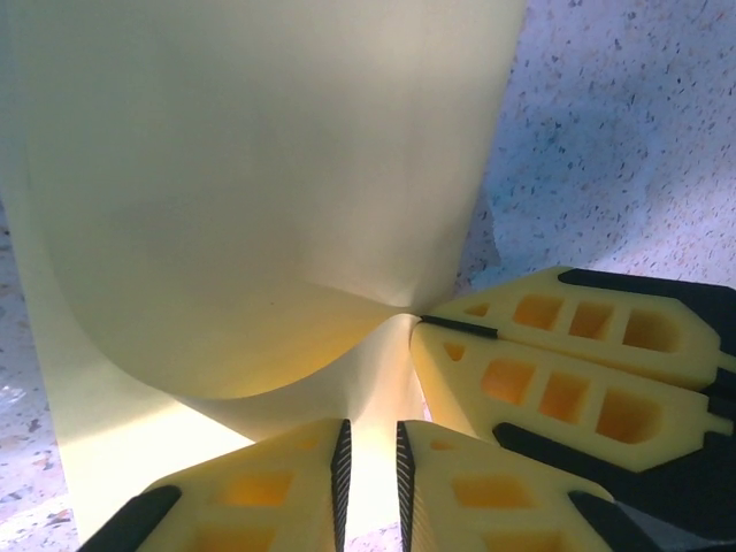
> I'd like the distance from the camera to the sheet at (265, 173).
3.3 inches
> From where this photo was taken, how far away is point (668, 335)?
3.8 inches
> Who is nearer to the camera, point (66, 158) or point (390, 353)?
Point (66, 158)
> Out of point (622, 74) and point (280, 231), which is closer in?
Point (280, 231)
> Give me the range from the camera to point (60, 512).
3.6 inches
